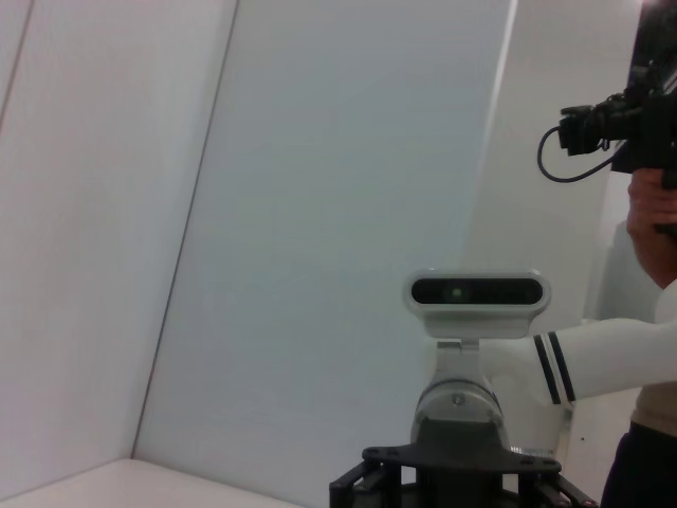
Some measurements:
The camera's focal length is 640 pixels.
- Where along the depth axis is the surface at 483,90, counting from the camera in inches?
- Approximately 31.0 in.
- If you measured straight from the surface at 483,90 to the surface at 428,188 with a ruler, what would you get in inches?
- Approximately 5.4 in.
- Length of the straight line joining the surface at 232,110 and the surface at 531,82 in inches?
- Approximately 32.0 in.
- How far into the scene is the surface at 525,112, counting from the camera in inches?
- Approximately 54.9 in.
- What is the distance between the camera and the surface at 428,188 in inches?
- Approximately 31.1 in.
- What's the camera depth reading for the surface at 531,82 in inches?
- Approximately 55.1 in.
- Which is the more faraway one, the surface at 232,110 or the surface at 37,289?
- The surface at 232,110.
